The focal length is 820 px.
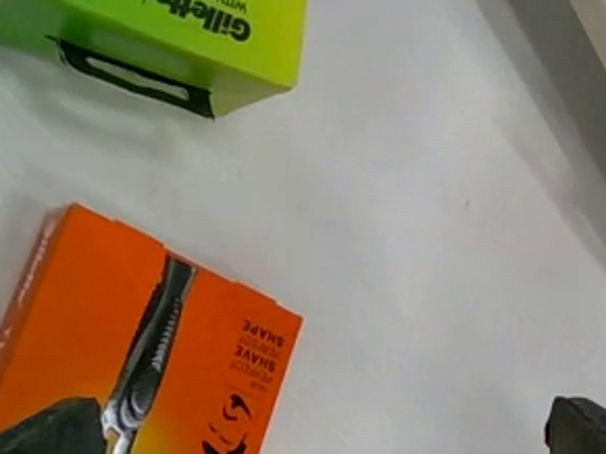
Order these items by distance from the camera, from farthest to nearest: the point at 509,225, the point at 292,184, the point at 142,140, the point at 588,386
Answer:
1. the point at 588,386
2. the point at 509,225
3. the point at 292,184
4. the point at 142,140

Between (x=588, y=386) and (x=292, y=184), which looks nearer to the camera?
(x=292, y=184)

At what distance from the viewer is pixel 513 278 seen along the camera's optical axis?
0.424 meters

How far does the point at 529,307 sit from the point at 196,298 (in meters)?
0.215

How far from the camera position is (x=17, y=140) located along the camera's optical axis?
0.283 m

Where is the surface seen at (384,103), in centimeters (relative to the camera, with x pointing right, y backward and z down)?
(3.8, -38.2, -5.6)

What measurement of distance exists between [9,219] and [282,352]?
10.6 centimetres

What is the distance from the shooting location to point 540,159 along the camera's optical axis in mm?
446

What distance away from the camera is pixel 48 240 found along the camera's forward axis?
0.267m

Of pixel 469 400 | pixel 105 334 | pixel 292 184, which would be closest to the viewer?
pixel 105 334

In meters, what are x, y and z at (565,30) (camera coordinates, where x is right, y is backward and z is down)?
(0.149, -0.467, -0.111)

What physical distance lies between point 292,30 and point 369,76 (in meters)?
0.097

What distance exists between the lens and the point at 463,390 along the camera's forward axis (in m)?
0.396

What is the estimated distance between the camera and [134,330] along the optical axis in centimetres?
27.2

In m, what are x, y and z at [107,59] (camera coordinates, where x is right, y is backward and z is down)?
(-0.062, -0.273, -0.053)

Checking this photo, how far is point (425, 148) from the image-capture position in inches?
15.53

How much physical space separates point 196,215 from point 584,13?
8.39 inches

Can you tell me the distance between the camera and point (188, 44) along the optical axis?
0.264 metres

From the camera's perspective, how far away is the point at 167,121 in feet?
1.039

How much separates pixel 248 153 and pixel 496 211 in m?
0.150

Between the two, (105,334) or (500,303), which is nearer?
(105,334)

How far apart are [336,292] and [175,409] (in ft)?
0.338
